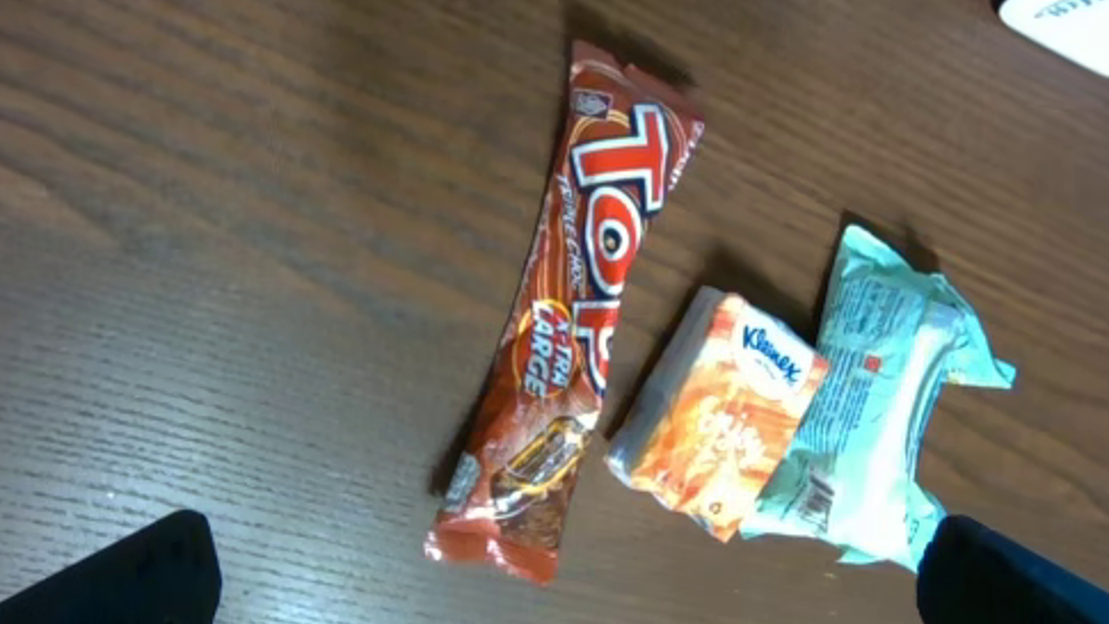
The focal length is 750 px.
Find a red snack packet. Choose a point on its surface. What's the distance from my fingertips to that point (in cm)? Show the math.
Where the fingertips would meet: pixel (556, 559), depth ≈ 9.5 cm
Red snack packet: pixel (632, 133), depth ≈ 22.6 cm
Ahead = object depth − fingertip depth = 22.6 − 9.5 = 13.1 cm
Right of the fingertips ≈ 2.2 cm
Down from the fingertips ≈ -8.3 cm
Total distance = √(ahead² + right² + down²) = √(13.1² + 2.2² + (-8.3)²) = 15.7 cm
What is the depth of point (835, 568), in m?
0.312
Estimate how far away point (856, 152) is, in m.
0.286
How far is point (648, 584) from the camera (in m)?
0.286
